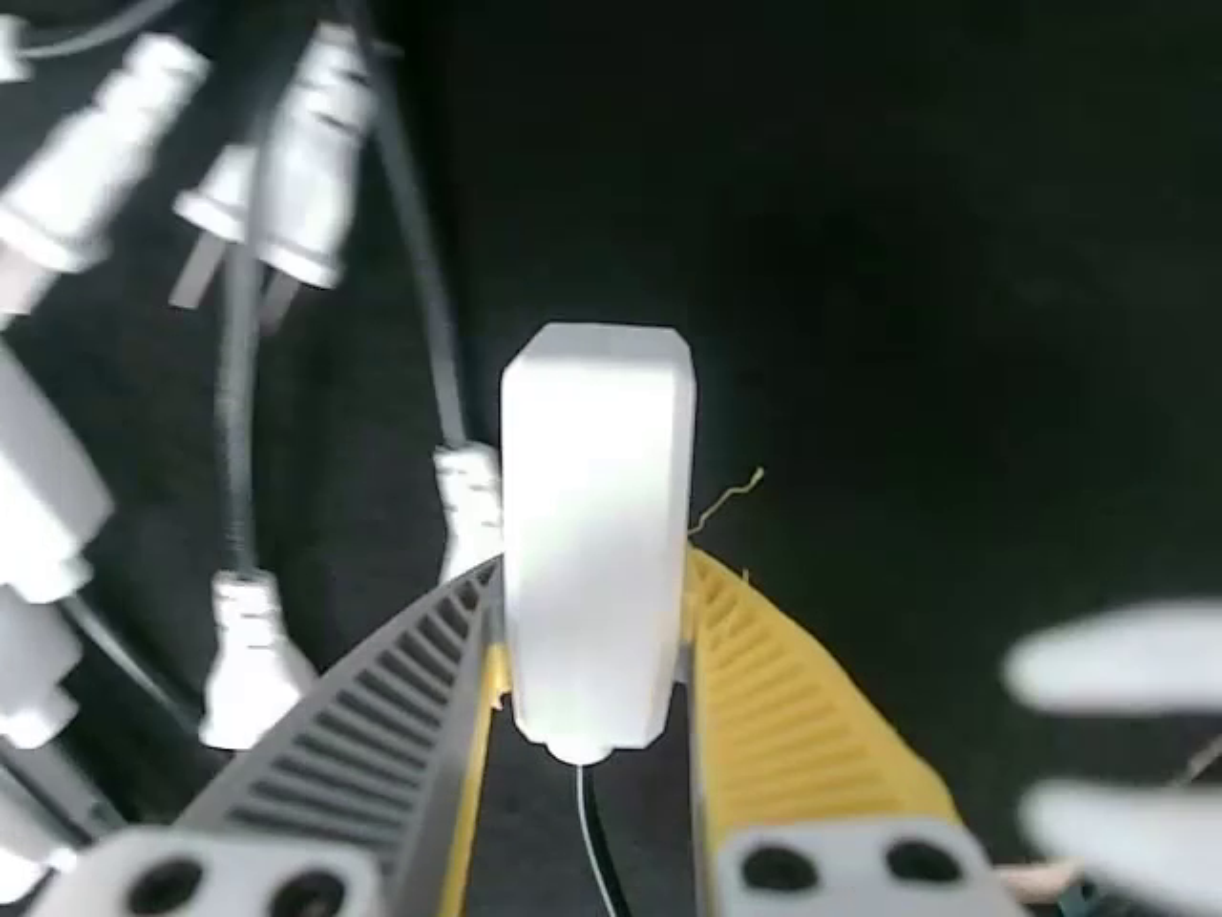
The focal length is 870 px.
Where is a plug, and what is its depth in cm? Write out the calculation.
Pixel: (260, 677)
Edges: (216, 658), (309, 666)
Apparent span = sqrt((309 - 216)^2 + (666 - 658)^2) = 93 px
Actual span: about 1.8 cm
Distance from the camera = focal length * actual span / apparent span = 870 * 1.8 / 93 = 16.8 cm
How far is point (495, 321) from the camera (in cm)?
15.6
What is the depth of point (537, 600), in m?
0.112
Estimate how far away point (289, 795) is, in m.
0.082
